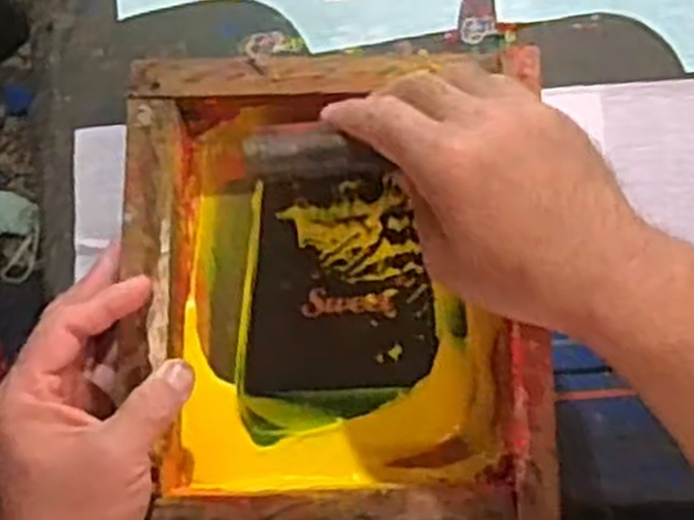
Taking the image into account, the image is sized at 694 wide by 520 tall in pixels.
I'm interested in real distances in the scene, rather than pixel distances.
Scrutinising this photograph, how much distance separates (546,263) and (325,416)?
0.188 meters

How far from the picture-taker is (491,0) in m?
0.566

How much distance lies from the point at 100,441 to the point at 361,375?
0.154 m

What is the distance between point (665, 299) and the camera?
0.393m

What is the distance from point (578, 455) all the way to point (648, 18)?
0.260 m

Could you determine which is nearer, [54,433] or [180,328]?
[54,433]

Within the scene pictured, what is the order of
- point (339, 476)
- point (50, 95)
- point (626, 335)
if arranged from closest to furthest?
1. point (626, 335)
2. point (339, 476)
3. point (50, 95)

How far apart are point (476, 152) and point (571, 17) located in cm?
20.8

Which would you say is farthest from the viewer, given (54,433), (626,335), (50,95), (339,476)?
(50,95)

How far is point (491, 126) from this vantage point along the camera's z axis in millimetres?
412

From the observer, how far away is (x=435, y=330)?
0.537 m

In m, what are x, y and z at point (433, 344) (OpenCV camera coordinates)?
(0.049, 0.048, 0.536)

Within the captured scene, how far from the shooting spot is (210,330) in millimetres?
549

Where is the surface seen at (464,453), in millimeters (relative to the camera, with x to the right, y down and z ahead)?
(65, 107, 524)

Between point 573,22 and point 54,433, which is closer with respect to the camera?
point 54,433

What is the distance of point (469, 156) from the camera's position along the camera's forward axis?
1.324 ft

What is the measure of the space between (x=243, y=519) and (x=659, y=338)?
0.748ft

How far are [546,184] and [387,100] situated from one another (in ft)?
0.268

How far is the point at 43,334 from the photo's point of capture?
1.555 ft

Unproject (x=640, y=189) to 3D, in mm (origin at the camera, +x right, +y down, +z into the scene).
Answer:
(168, -40, 542)

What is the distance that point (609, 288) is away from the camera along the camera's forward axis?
0.396 m

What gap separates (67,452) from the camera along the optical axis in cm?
44.3
